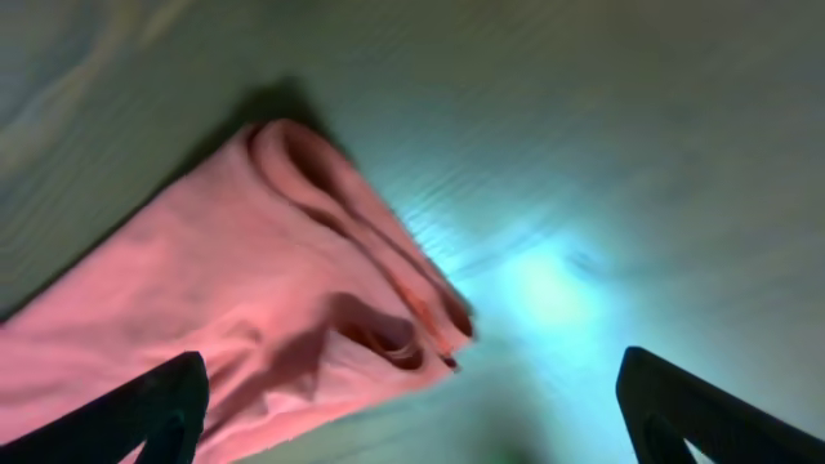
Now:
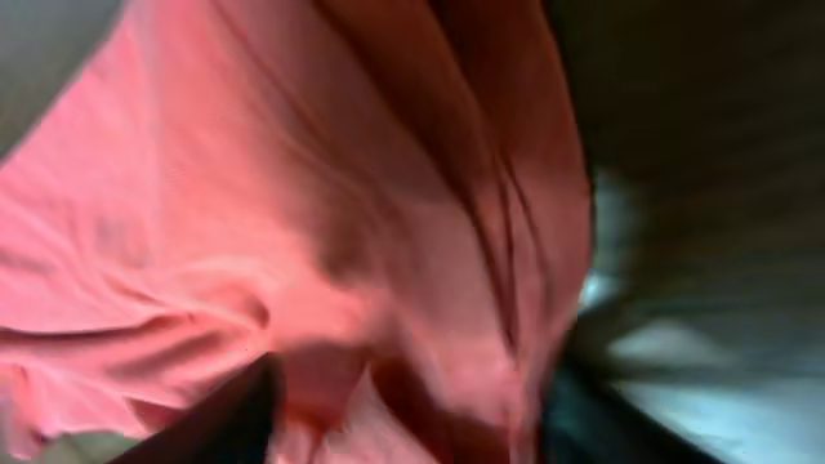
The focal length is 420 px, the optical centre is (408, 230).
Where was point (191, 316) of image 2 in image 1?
[217, 353]
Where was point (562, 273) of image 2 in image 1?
[401, 258]
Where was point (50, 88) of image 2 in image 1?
[77, 247]
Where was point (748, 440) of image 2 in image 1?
[488, 297]
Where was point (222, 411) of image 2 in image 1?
on the gripper
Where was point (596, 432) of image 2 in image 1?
on the gripper
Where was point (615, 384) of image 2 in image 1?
on the gripper
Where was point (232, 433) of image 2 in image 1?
on the gripper
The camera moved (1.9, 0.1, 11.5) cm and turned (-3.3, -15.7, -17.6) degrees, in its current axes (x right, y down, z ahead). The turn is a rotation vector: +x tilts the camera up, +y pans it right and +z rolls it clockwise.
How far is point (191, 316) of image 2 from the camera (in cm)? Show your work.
Same point in image 1: (217, 353)
Lens distortion: small
With the camera's turn undone = (217, 353) rotated by (3.3, 15.7, 17.6) degrees = (322, 277)
Disparity in x = 322 - 191 = 131 px
Pixels from centre = 322 - 408 = -86 px
Depth = (focal length * move right - pixels from centre * move ahead) / disparity = (420 * 1.9 - (-86) * 11.5) / 131 = (798 - (-989)) / 131 = 1787 / 131 = 13.6 cm
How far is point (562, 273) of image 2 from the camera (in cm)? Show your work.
Same point in image 1: (401, 258)
Lens distortion: small
With the camera's turn undone = (401, 258) rotated by (3.3, 15.7, 17.6) degrees = (512, 249)
Disparity in x = 512 - 562 = -50 px
Pixels from centre = 512 - 408 = 104 px
Depth = (focal length * move right - pixels from centre * move ahead) / disparity = (420 * 1.9 - 104 * 11.5) / (-50) = (798 - 1196) / (-50) = -398 / (-50) = 8.0 cm
